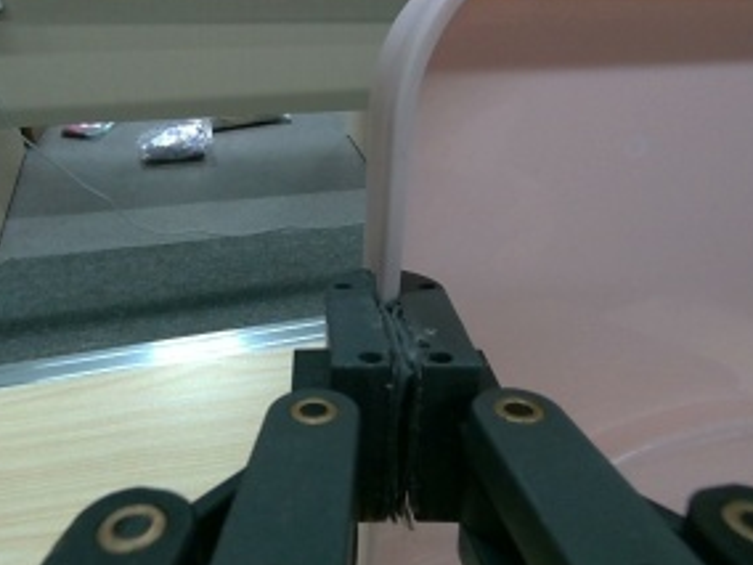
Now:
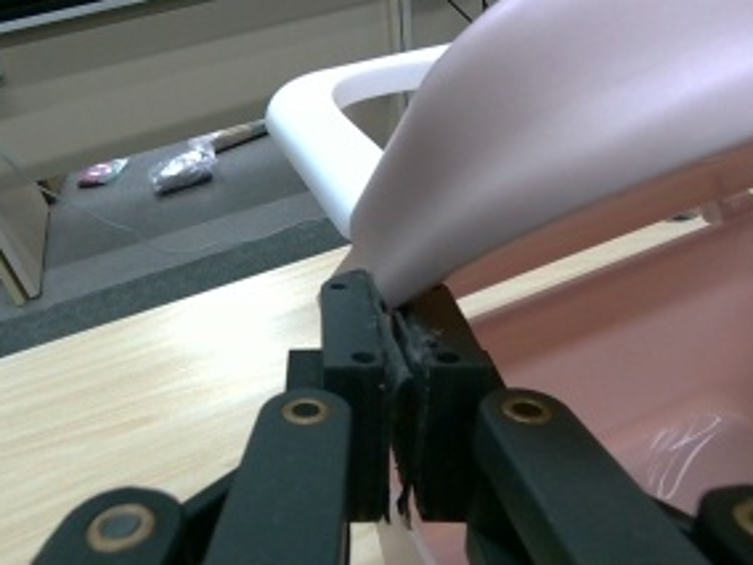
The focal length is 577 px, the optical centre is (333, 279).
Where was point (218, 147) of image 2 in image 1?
[217, 126]
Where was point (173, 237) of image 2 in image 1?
[151, 213]
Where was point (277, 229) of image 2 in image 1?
[260, 228]
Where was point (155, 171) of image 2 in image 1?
[145, 137]
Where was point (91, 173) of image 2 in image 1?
[77, 125]
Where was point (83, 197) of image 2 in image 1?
[64, 149]
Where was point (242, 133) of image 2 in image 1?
[244, 118]
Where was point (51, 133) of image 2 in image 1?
[44, 81]
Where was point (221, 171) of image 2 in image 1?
[215, 152]
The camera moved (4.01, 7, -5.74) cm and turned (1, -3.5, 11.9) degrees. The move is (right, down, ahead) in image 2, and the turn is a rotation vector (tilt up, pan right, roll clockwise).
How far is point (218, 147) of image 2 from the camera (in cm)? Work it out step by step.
Same point in image 1: (217, 126)
Lens distortion: small
Corrected for the turn = (217, 126) rotated by (-1, 3.5, -11.9) degrees = (226, 162)
Shift in y = 162 − 147 = 15 px
Pixels from centre = 162 − 279 = -117 px
Depth = (focal length × move down − pixels from centre × move ahead) ÷ shift = (577 × 7 − (-117) × (-5.74)) ÷ 15 = (4039 − 671.58) ÷ 15 = 3367.42 ÷ 15 = 224.5 cm
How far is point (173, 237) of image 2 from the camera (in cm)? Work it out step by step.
Same point in image 1: (151, 213)
Lens distortion: small
Corrected for the turn = (151, 213) rotated by (-1, 3.5, -11.9) degrees = (181, 259)
Shift in y = 259 − 237 = 22 px
Pixels from centre = 259 − 279 = -20 px
Depth = (focal length × move down − pixels from centre × move ahead) ÷ shift = (577 × 7 − (-20) × (-5.74)) ÷ 22 = (4039 − 114.8) ÷ 22 = 3924.2 ÷ 22 = 178.4 cm
